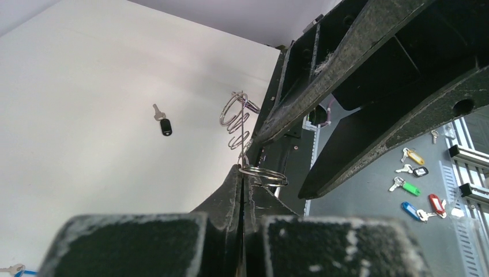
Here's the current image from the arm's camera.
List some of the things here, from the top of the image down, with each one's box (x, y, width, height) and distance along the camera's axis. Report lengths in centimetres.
- silver key: [153, 104, 13, 17]; 58.7 cm
- key with black tag: [153, 104, 19, 32]; 56.9 cm
- aluminum profile: [449, 145, 40, 26]; 66.5 cm
- key with black tag: [413, 166, 16, 11]; 62.3 cm
- silver key: [389, 177, 16, 15]; 59.1 cm
- key with green tag: [403, 182, 18, 14]; 58.5 cm
- key with red tag: [428, 194, 19, 24]; 56.9 cm
- key with blue tag: [401, 201, 21, 21]; 55.2 cm
- silver key: [416, 209, 22, 14]; 54.8 cm

